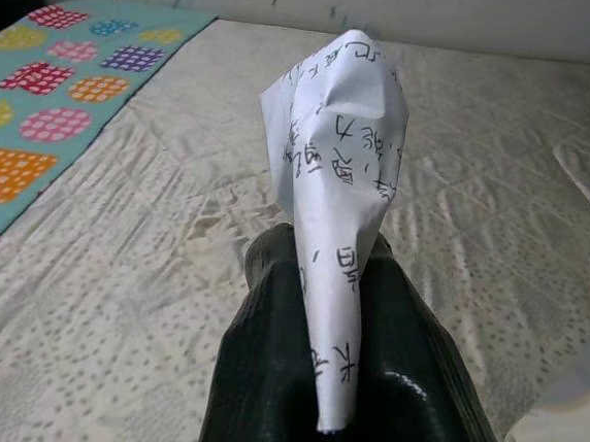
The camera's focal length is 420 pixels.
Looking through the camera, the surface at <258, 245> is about 8.8 centimeters away.
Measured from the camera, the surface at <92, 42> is 110.0 centimeters away.
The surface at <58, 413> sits 42.4 centimeters from the camera.
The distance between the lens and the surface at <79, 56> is 103.8 centimeters.
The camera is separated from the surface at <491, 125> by 95.6 centimeters.
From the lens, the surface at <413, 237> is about 65.9 centimeters away.
